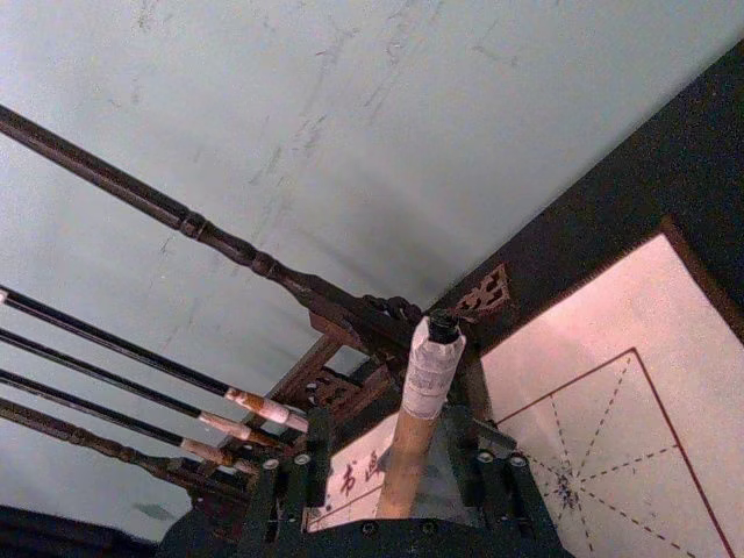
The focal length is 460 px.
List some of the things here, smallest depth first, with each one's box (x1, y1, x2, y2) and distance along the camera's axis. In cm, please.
white calligraphy practice sheet: [482, 235, 744, 558], 21.1 cm
white calligraphy practice sheet: [307, 414, 398, 532], 37.3 cm

